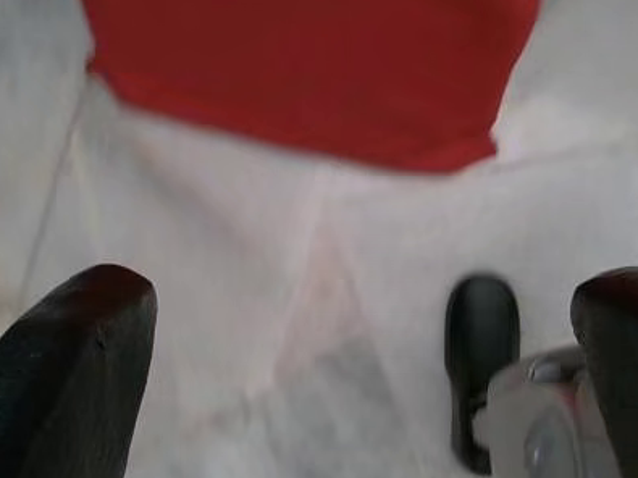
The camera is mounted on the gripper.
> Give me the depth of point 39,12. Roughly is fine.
0.64 m
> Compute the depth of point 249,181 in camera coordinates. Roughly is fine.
0.64 m
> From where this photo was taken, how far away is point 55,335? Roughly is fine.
0.07 m
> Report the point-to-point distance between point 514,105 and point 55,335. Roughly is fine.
0.60 m
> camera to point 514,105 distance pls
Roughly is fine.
0.62 m
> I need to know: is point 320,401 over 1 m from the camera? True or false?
false
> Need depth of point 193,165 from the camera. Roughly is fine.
0.64 m
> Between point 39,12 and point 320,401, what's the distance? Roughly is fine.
0.47 m
